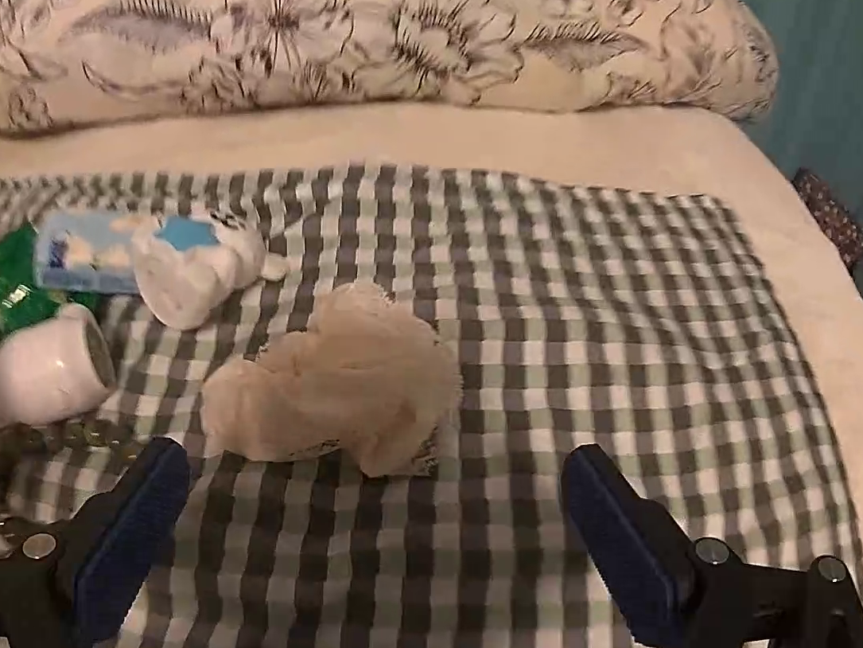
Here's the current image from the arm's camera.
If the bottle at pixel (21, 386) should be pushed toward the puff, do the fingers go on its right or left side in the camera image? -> left
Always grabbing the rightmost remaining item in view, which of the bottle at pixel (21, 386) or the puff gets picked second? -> the bottle
